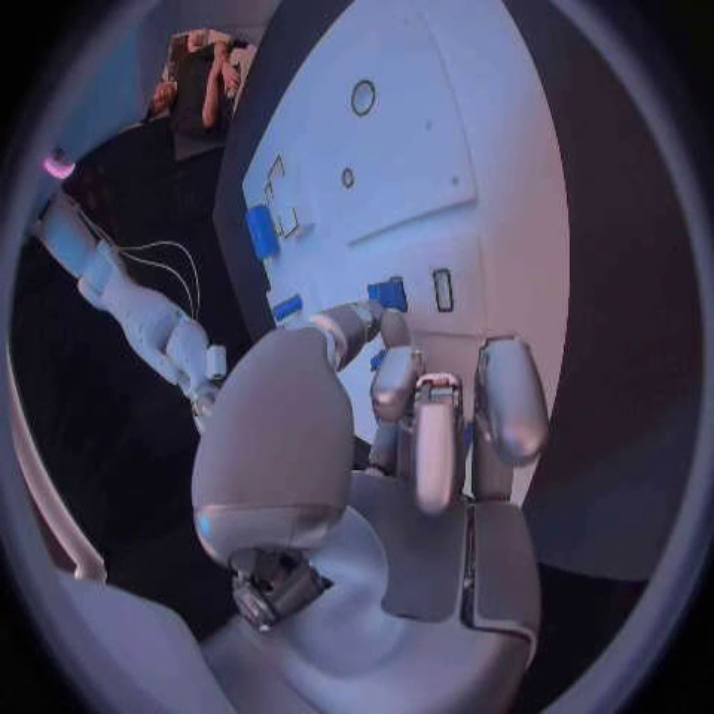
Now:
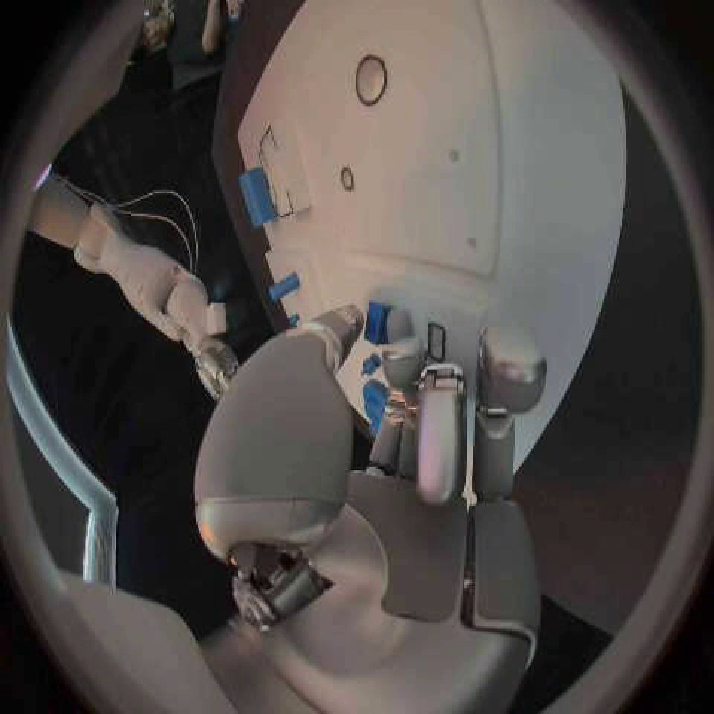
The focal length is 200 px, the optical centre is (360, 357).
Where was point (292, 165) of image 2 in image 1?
[297, 185]
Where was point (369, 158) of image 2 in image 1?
[365, 153]
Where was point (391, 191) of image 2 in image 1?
[385, 170]
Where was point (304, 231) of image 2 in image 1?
[306, 249]
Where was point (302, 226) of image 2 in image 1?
[304, 245]
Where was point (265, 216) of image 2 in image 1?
[268, 245]
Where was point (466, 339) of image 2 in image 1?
[469, 272]
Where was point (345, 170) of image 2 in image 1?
[346, 170]
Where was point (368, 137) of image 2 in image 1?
[363, 138]
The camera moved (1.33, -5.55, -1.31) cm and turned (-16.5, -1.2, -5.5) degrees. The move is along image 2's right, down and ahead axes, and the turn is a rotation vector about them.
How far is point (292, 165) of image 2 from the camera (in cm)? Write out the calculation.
Same point in image 1: (297, 185)
Lens distortion: too large to triangulate
Estimated depth ≈ 13.5 cm
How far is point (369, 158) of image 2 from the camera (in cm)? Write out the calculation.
Same point in image 1: (365, 153)
Lens distortion: small
Without the rotation = (365, 153) rotated by (16.5, 1.2, 5.5) degrees = (406, -18)
Shift in y = -18 − 158 = -176 px
Pixels from centre = -18 − 357 = -375 px
Depth = (focal length × move down − pixels from centre × move ahead) / shift = (200 × (-5.55) − (-375) × (-1.31)) / (-176) = (-1110 − 491.25) / (-176) = -1601.25 / (-176) = 9.1 cm
